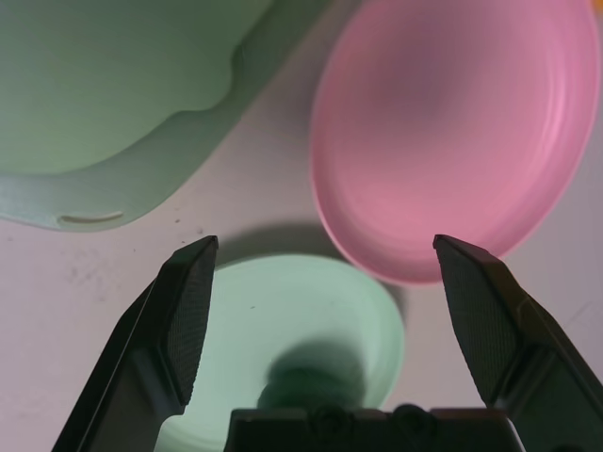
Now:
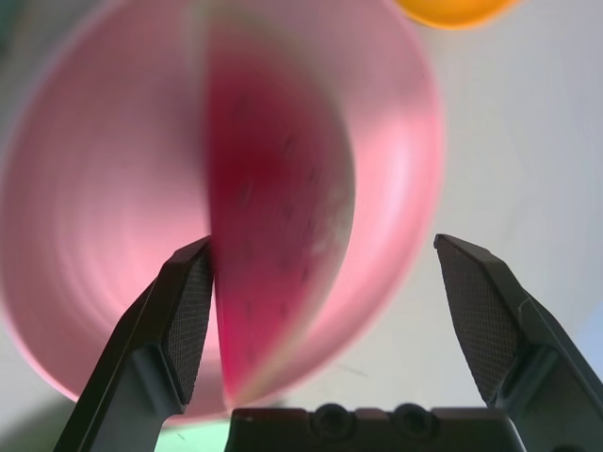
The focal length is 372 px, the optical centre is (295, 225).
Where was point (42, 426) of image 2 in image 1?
[271, 231]
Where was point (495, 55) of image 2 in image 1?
out of view
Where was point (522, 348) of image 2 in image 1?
on the gripper
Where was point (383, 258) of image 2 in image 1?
[529, 196]
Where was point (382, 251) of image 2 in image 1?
[529, 190]
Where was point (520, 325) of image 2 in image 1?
on the gripper
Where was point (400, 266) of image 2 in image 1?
[543, 208]
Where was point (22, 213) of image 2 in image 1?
[319, 70]
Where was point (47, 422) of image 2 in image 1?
[274, 230]
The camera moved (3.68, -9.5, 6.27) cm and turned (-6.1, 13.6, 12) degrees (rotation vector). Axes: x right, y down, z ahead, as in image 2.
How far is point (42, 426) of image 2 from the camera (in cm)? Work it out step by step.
In image 1: (271, 231)
Lens distortion: small
With the camera's turn undone = (271, 231) rotated by (6.1, -13.6, -12) degrees = (177, 205)
Shift in y = 205 − 426 = -221 px
Pixels from centre = 205 − 225 = -20 px
Depth = (focal length × move down − pixels from centre × move ahead) ÷ shift = (372 × (-9.5) − (-20) × 6.27) ÷ (-221) = (-3534 − (-125.4)) ÷ (-221) = -3408.6 ÷ (-221) = 15.4 cm
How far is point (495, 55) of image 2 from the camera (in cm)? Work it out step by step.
In image 1: out of view, so can't triangulate
Estimated depth ≈ 20.8 cm
